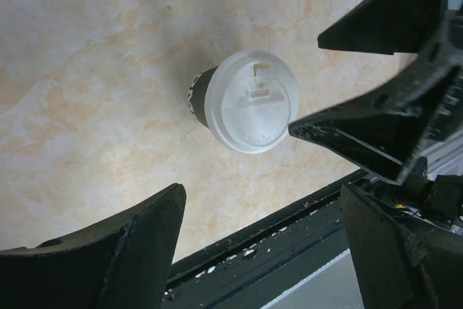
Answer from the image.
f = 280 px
What's the distance from my viewpoint to the white lid?
23.0 centimeters
Compute the lateral displacement of the white lid from the center of the fingertips.
Left 0.8 centimeters
